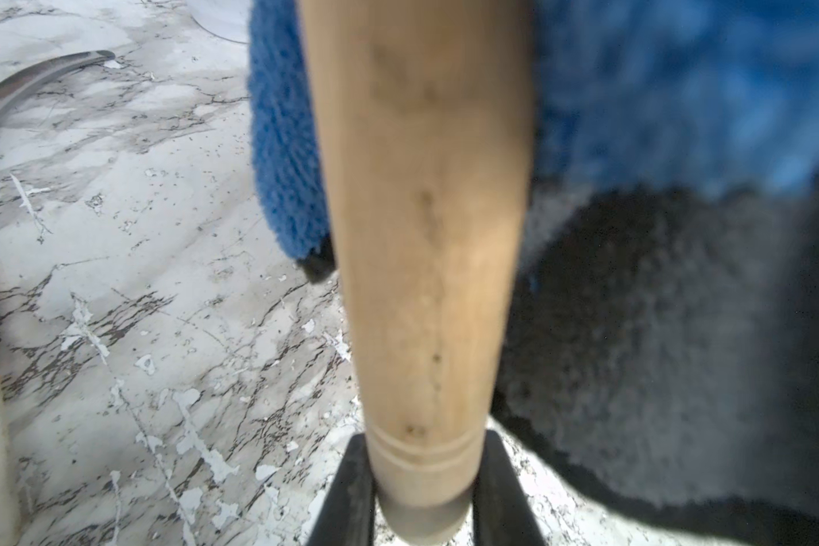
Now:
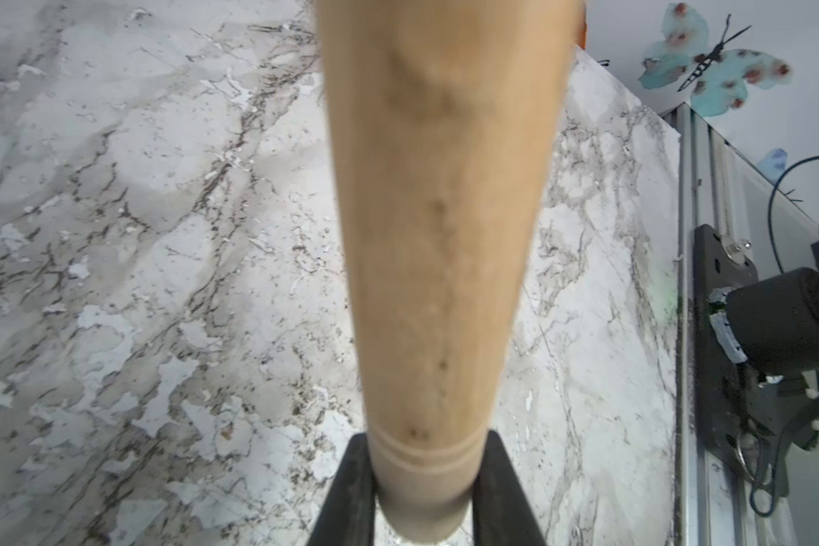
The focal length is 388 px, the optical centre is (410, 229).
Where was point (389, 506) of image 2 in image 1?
on the gripper
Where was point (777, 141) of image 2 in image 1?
out of view
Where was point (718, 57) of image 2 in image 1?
out of view
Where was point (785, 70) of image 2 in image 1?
out of view
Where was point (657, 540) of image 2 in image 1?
out of view
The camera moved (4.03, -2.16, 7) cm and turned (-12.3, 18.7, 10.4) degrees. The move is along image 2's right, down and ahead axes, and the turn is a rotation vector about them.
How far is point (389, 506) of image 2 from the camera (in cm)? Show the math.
Same point in image 1: it moves with the camera, so can't triangulate
Depth ≈ 7.7 cm
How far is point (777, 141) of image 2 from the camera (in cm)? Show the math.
Same point in image 1: out of view, so can't triangulate
Depth ≈ 49.2 cm
